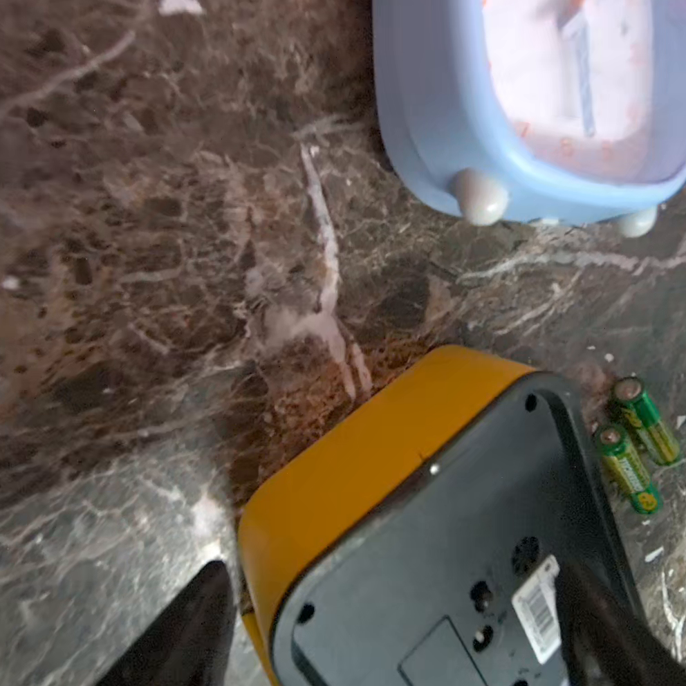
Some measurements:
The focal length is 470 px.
**If you moved straight from the lens to each object at the same pace, which trip, to the alarm or the battery at x=635, y=413, would be slower?**
the battery

**If an editor dragged the two together until they overlapped, respecting occlusion by depth, which of the battery at x=635, y=413 or the alarm would stay fully visible?**
the alarm

